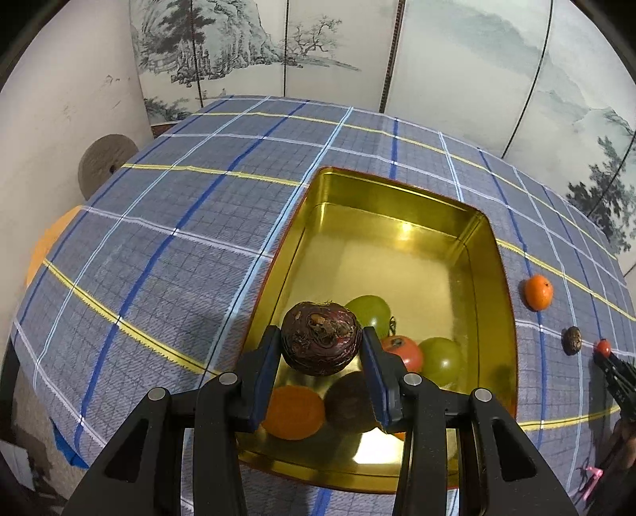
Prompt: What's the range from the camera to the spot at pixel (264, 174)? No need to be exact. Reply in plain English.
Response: The spot at pixel (264, 174) is at a depth of 29 cm.

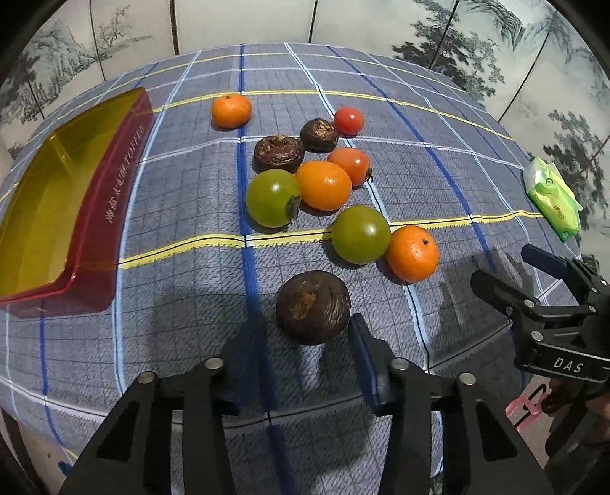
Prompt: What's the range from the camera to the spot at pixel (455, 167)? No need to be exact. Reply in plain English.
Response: The spot at pixel (455, 167) is at a depth of 23 cm.

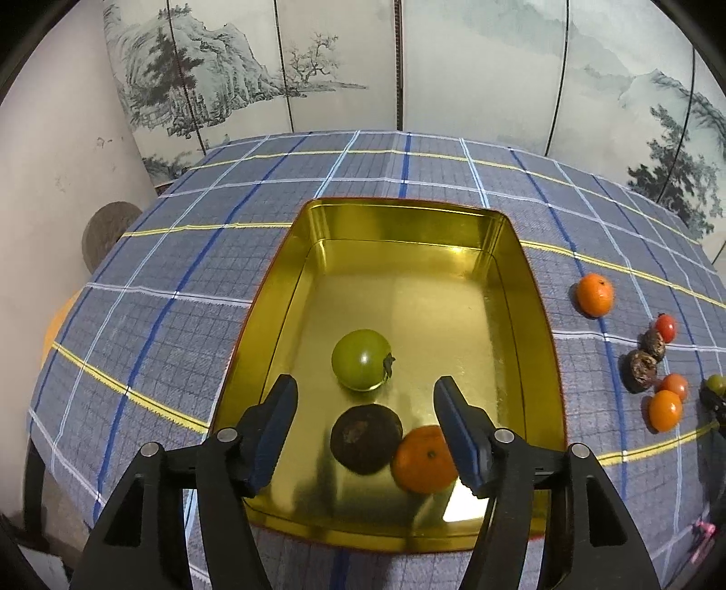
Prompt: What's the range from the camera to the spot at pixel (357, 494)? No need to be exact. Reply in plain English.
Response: The spot at pixel (357, 494) is at a depth of 14 cm.

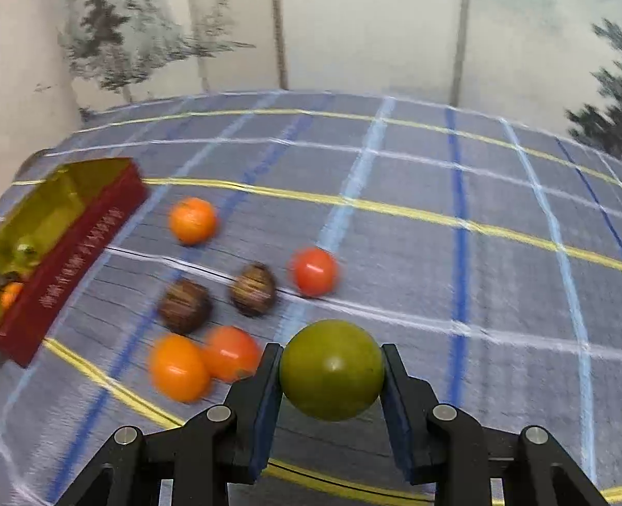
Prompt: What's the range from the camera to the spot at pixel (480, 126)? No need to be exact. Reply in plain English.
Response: The spot at pixel (480, 126) is at a depth of 42 cm.

